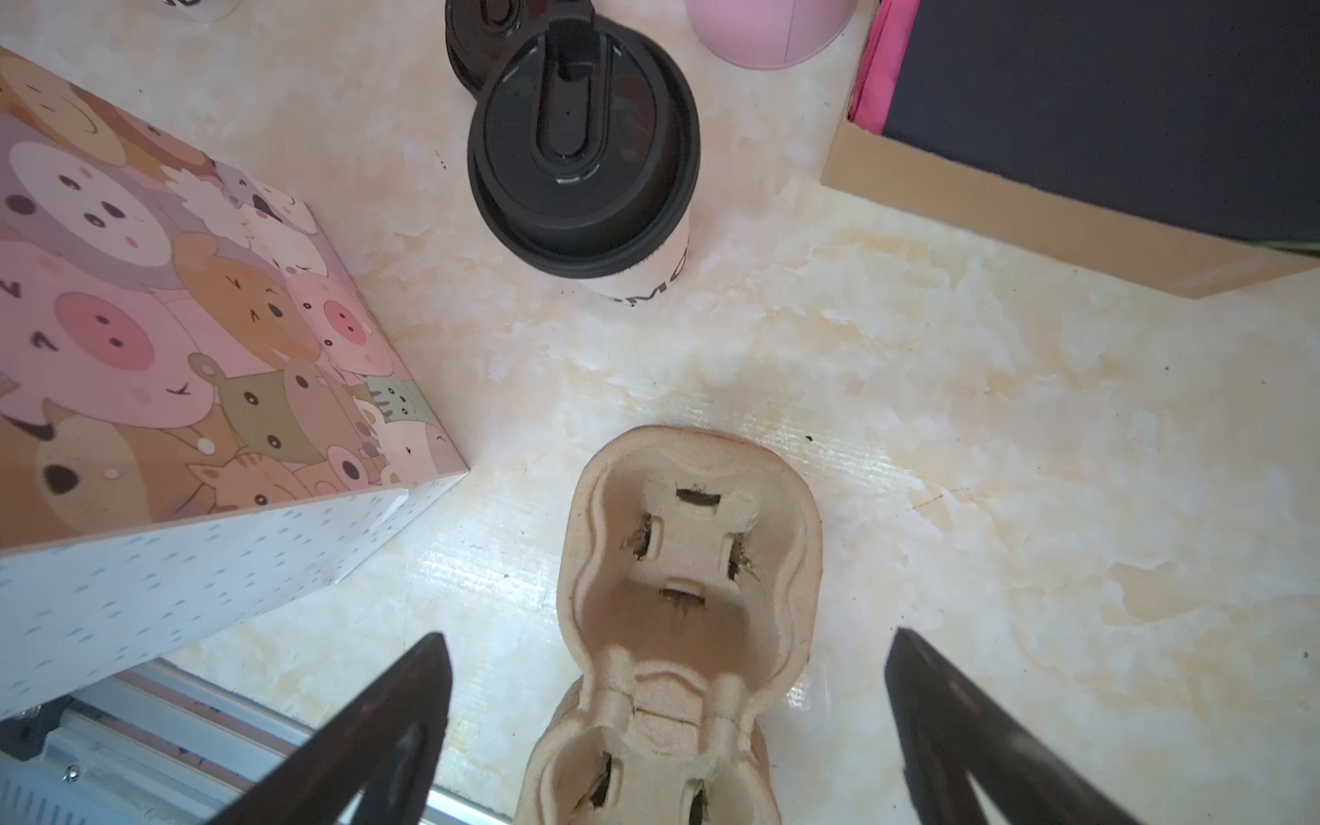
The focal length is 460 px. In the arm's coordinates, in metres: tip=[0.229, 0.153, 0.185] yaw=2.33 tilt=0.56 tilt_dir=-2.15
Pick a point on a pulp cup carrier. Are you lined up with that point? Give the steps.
Pulp cup carrier: pixel (696, 571)
Where the gripper would land: (700, 523)
Gap right in the picture: about -0.002 m
Gap up in the picture: about -0.022 m
Picture right, in the arm's axes = (cos(yaw), sin(yaw)) = (cos(2.33), sin(2.33)) = (-0.688, 0.725)
Picture up, in the arm's axes = (-sin(yaw), cos(yaw)) = (-0.725, -0.688)
Move = gap right * picture right + gap up * picture up = -0.002 * (-0.688, 0.725) + (-0.022) * (-0.725, -0.688) = (0.017, 0.014) m
Goal = tip + move = (0.229, 0.153) + (0.017, 0.014) = (0.246, 0.167) m
Length of the move = sqrt(0.017^2 + 0.014^2) = 0.022 m
Lined up (within 0.02 m)? 0.022 >= 0.02, so no
